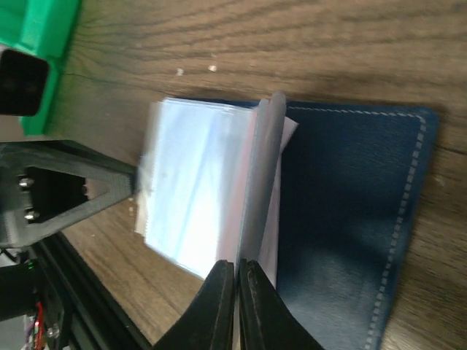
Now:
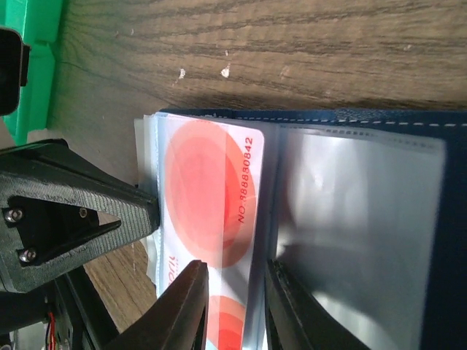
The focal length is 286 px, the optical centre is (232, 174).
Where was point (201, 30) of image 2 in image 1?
[195, 41]
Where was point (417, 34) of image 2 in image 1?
[320, 37]
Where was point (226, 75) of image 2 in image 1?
[213, 69]
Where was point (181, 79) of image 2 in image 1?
[179, 75]
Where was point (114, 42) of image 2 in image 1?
[122, 54]
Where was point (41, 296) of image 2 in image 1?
[30, 287]
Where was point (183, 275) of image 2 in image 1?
on the gripper
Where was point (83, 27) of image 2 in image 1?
[91, 44]
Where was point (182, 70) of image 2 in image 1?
[180, 69]
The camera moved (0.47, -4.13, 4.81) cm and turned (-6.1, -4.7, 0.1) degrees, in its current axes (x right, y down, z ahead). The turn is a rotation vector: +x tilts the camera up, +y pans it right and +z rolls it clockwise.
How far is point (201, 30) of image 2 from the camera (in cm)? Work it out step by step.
Same point in image 1: (195, 41)
Lens distortion: small
Without the rotation = (195, 41) rotated by (6.1, 4.7, -0.1) degrees = (217, 3)
Parallax in y = 3 - 30 = -27 px
Pixels from centre = 3 - 174 = -171 px
Depth = (focal length * move down - pixels from centre * move ahead) / parallax = (286 * (-4.13) - (-171) * 4.81) / (-27) = (-1181.18 - (-822.51)) / (-27) = -358.67 / (-27) = 13.3 cm
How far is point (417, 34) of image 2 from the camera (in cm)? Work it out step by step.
Same point in image 1: (320, 37)
Lens distortion: small
Without the rotation = (320, 37) rotated by (6.1, 4.7, -0.1) degrees = (352, -8)
Parallax in x = 352 - 417 = -65 px
Pixels from centre = 352 - 232 = 120 px
Depth = (focal length * move right - pixels from centre * move ahead) / parallax = (286 * 0.47 - 120 * 4.81) / (-65) = (134.42 - 577.2) / (-65) = -442.78 / (-65) = 6.8 cm
